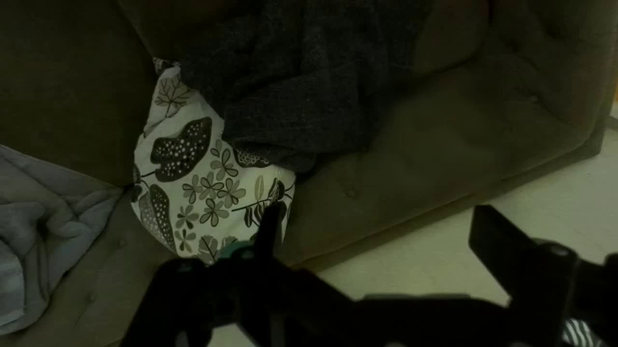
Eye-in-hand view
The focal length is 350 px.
Give me the difference in range between the surface at x=420, y=68 and the surface at x=245, y=125, the first being farther.
(1) 0.233 m
(2) 0.367 m
Answer: (1)
Between the surface at x=40, y=149 and the surface at x=57, y=39, what's closest to the camera?
(1) the surface at x=40, y=149
(2) the surface at x=57, y=39
Answer: (2)
From the camera, how far is the surface at x=563, y=200?
(1) 0.860 m
(2) 1.792 m
Answer: (1)
If I drew a straight line from the surface at x=570, y=180 to the surface at x=420, y=68, how long would it be?
(1) 0.472 m
(2) 0.890 m
(3) 1.678 m
Answer: (1)
